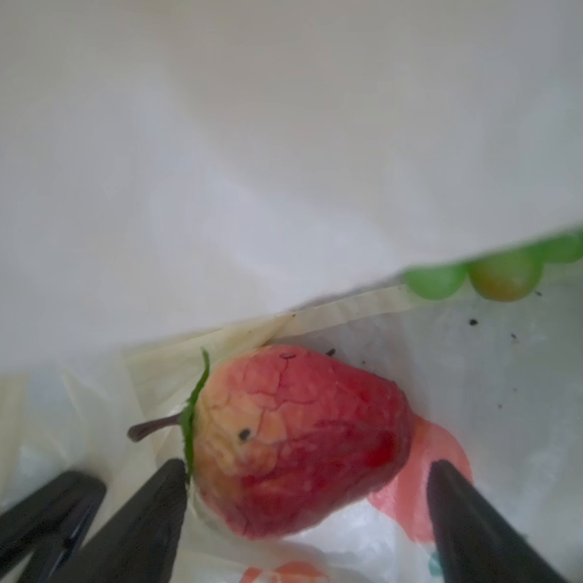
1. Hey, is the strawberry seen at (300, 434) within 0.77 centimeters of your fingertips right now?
no
